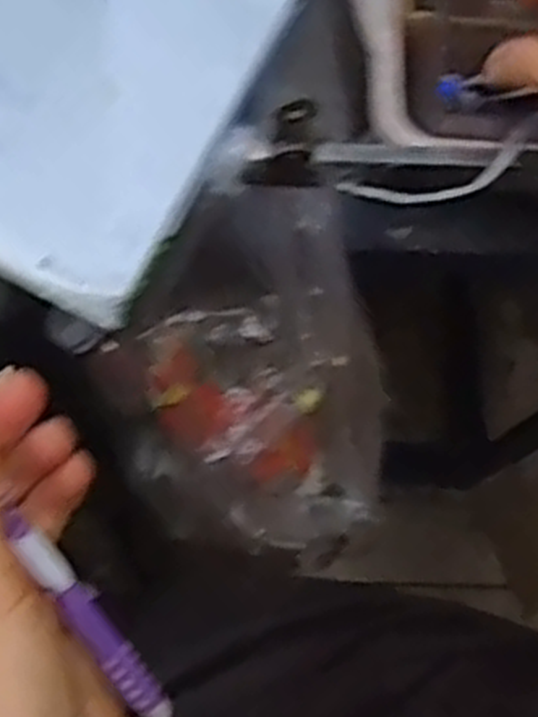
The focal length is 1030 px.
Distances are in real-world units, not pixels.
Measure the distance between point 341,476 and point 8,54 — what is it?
33.6 cm

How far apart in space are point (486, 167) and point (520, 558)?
817 mm

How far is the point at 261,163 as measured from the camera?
0.511 metres

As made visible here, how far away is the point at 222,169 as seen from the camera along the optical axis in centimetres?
49.9

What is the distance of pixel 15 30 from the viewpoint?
493 millimetres

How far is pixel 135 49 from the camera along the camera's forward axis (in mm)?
501

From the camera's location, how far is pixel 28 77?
0.487 meters

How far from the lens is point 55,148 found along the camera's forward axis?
47.9cm

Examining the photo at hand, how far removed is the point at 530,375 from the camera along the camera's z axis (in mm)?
1355

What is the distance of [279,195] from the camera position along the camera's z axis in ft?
1.740

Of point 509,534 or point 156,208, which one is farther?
point 509,534

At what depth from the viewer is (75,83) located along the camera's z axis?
1.613 feet

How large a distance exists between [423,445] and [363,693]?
83.4 cm

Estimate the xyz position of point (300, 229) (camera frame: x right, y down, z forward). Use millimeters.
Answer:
(15, -66, 544)

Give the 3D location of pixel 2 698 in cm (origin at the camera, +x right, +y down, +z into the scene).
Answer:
(-6.9, 8.8, 25.6)

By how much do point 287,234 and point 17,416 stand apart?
258 mm

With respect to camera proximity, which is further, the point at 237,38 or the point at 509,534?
the point at 509,534

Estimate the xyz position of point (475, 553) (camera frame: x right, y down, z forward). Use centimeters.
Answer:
(23.6, 23.0, 123.7)

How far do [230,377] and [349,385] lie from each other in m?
0.087

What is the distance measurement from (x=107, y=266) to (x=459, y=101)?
0.196 metres
